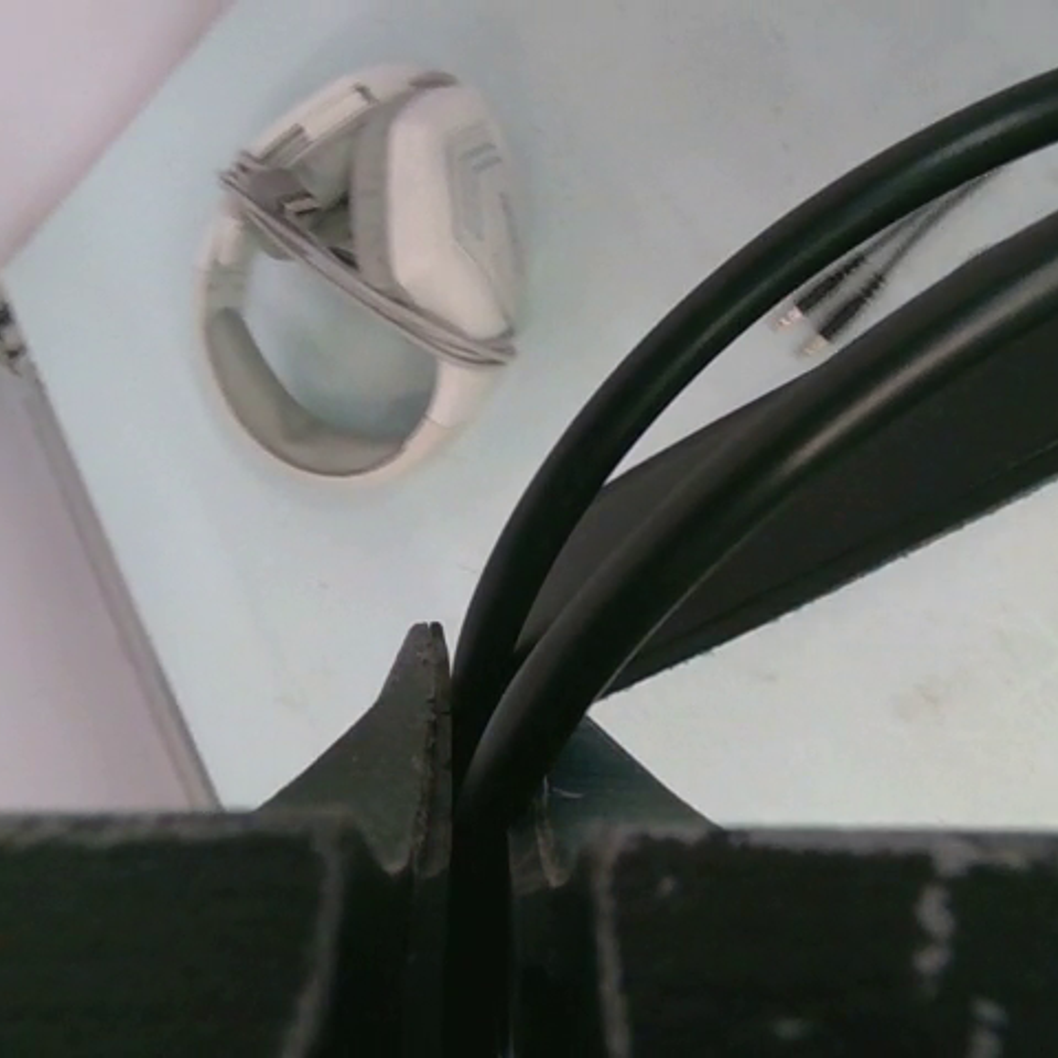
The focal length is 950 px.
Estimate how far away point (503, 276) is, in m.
0.433
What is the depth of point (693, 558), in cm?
7.4
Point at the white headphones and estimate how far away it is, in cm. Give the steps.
Pixel: (366, 186)
Edges: (359, 73), (359, 477)
Size in pixels = 477 - 73 = 404 px
Real size ≈ 19.0 cm
Distance = focal length * real size / size in pixels = 950 * 19.0 / 404 = 44.7 cm
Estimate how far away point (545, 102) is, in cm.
47.6
